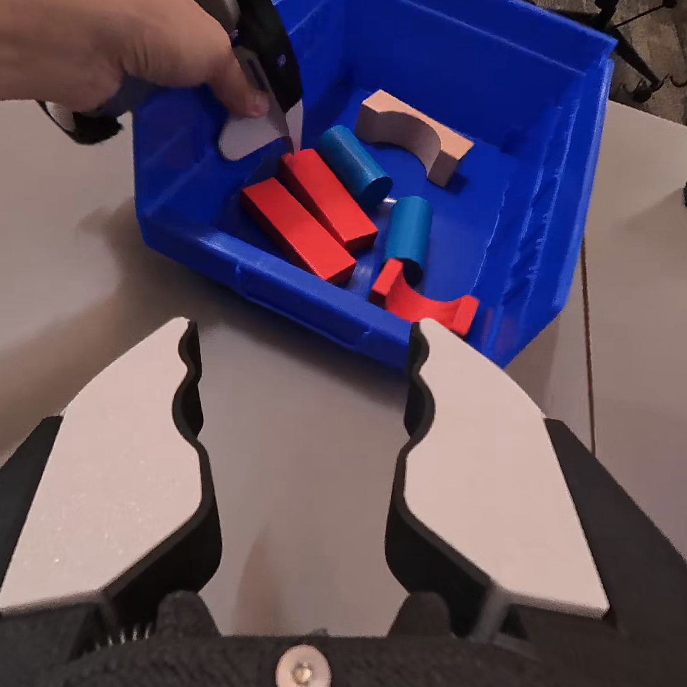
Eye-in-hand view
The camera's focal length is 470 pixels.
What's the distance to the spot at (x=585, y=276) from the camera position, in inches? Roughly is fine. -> About 17 inches.
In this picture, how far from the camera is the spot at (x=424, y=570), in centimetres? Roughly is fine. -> About 7 centimetres.
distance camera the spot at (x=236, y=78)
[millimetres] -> About 239 millimetres.
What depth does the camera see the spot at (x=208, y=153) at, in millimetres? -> About 281 millimetres.
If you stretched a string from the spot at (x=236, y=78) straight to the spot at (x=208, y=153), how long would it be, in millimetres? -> About 54 millimetres.
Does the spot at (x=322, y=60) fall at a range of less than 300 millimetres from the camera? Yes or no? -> No.
